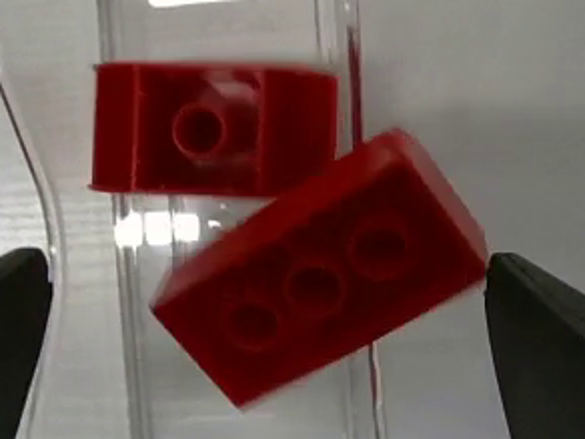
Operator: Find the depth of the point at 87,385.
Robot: 24.0 cm
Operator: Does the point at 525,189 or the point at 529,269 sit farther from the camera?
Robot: the point at 525,189
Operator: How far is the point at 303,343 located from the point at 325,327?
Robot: 0.5 cm
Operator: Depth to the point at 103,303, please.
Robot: 23.7 cm
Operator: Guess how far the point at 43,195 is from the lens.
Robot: 23.5 cm
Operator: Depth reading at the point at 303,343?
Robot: 14.9 cm
